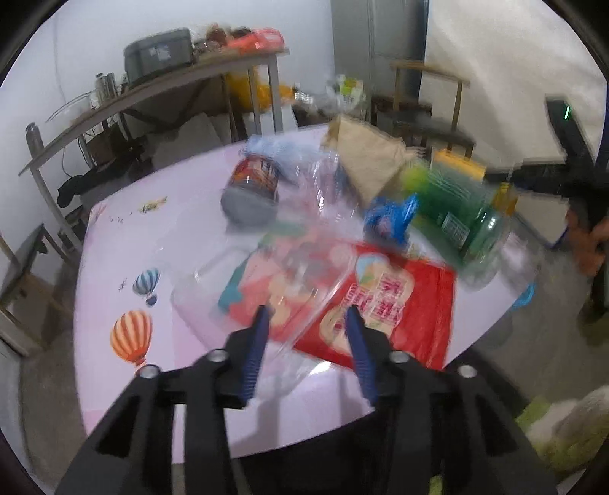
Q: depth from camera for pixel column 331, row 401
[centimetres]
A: 15 centimetres
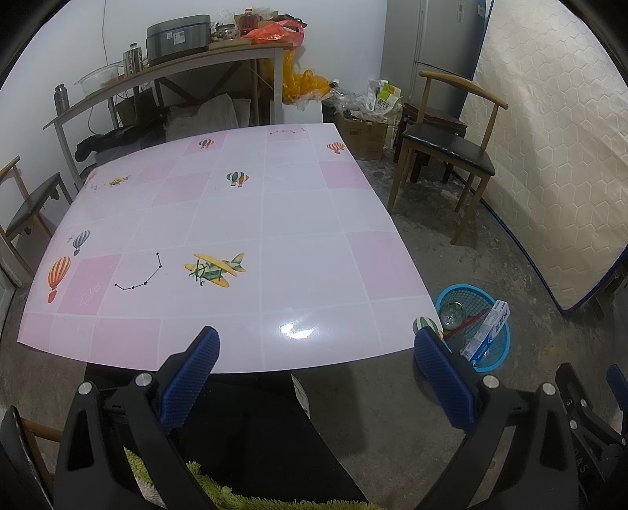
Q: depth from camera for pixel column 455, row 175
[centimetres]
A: 143 centimetres
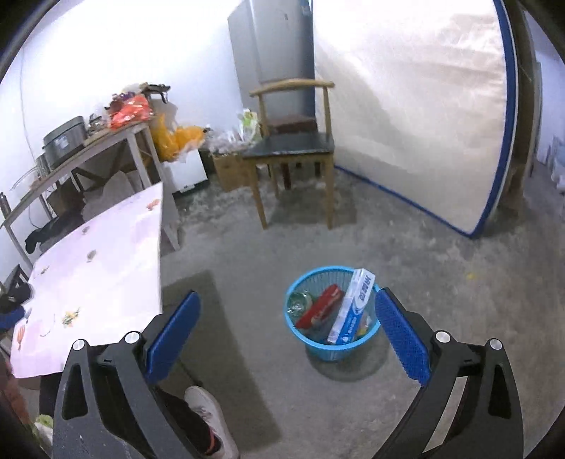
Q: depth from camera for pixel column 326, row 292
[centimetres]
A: 48 centimetres
